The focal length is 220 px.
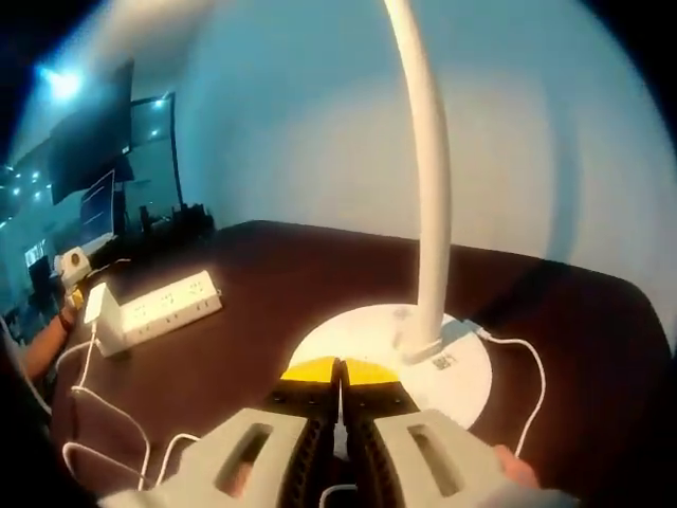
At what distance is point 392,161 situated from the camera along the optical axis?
0.41 meters

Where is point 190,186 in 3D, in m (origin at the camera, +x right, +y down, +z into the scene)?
(-1.352, -0.631, 1.642)

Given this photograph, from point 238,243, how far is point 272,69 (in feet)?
1.93

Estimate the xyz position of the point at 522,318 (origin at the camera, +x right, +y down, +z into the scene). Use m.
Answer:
(0.179, 0.061, 0.161)

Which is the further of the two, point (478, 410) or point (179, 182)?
point (179, 182)

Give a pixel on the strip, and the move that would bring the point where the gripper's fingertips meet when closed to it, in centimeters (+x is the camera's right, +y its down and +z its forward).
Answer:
(169, 301), offset (-22.4, 0.1, 9.0)

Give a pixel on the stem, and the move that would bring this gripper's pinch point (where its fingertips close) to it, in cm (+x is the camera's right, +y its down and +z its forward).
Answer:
(428, 180), offset (3.3, -9.4, -2.5)

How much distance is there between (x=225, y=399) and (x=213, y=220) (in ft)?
4.91

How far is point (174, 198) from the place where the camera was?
2.05 m

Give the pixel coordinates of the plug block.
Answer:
(103, 307)

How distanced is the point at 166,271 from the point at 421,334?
0.53 metres

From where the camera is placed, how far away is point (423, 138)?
94 millimetres

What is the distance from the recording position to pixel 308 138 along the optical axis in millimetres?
538

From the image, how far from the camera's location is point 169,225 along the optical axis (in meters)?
1.19

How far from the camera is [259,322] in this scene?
223 millimetres

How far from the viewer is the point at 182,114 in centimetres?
143.3

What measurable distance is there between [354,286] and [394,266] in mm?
77

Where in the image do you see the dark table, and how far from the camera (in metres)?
[242,264], 0.397 metres

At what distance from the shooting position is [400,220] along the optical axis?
44.6 centimetres

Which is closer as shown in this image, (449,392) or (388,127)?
(449,392)

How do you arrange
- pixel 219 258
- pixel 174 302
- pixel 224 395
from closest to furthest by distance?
pixel 224 395 < pixel 174 302 < pixel 219 258
